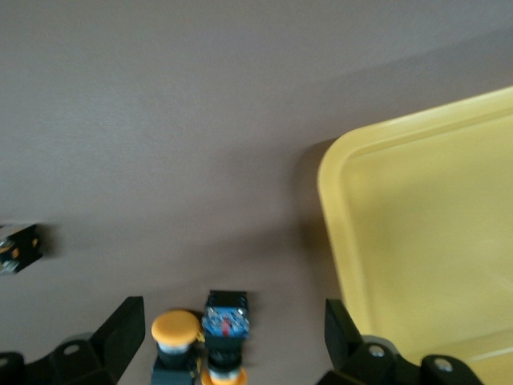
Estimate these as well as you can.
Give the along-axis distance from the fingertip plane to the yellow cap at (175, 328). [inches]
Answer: 3.3 in
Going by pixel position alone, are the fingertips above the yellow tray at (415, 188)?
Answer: no
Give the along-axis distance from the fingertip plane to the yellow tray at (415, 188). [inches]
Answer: 3.8 in
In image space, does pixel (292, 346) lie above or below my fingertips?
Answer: below
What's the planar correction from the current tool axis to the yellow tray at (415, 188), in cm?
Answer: right by 14.2 cm; up by 5.3 cm
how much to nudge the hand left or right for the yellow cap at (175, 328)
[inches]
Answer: left by 2.2 in
